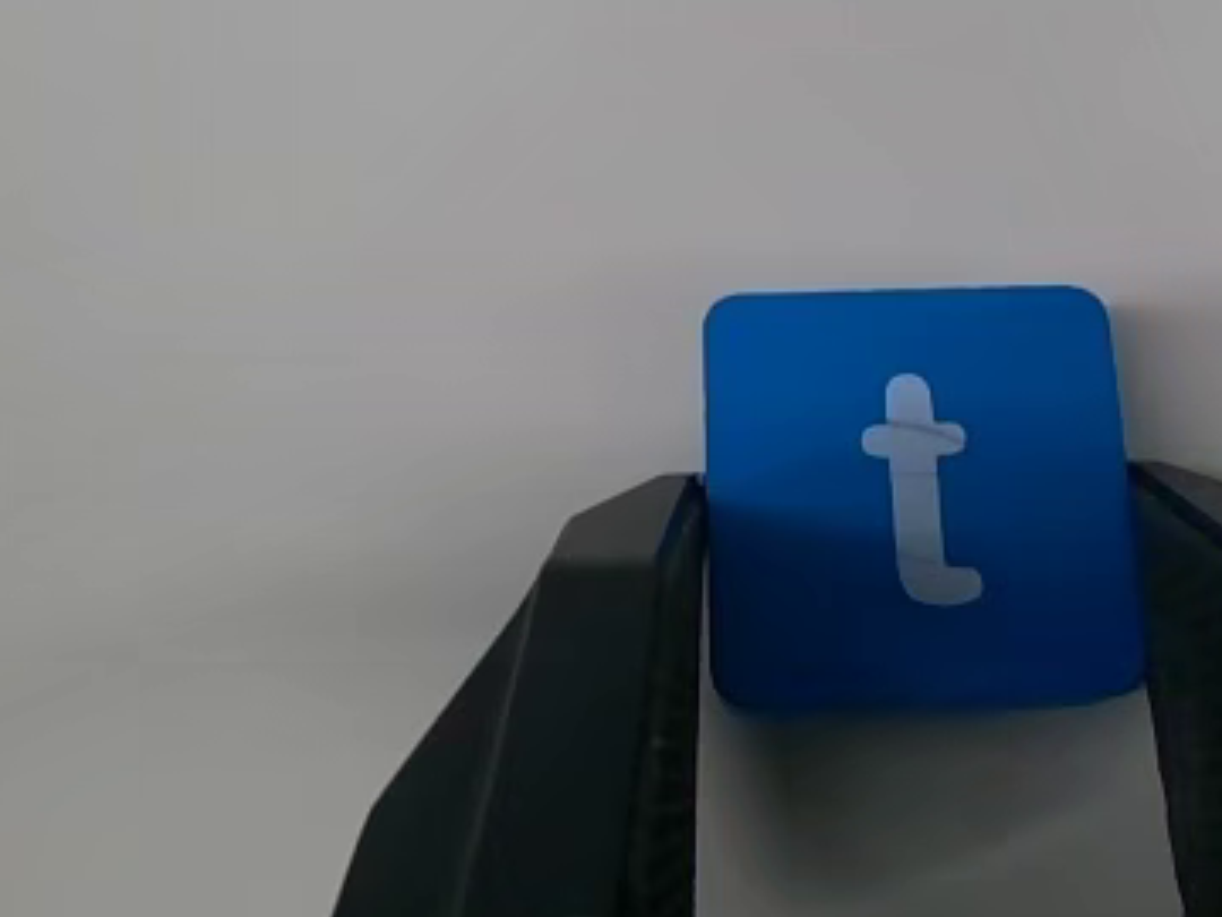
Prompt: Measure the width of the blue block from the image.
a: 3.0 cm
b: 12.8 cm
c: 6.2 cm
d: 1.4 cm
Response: a

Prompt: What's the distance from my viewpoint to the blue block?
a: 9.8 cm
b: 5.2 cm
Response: a

